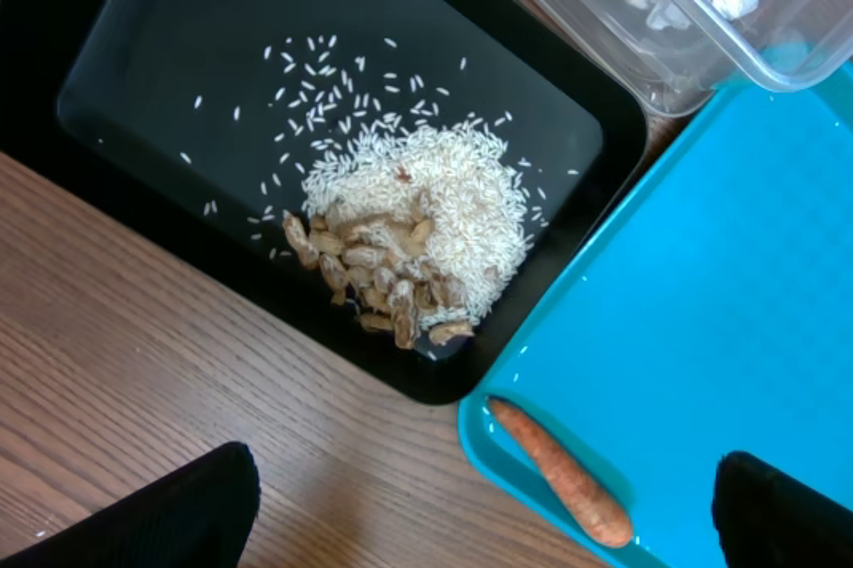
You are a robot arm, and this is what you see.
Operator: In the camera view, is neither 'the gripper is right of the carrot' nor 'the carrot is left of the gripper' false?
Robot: no
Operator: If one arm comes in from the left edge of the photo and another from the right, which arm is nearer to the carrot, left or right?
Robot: right
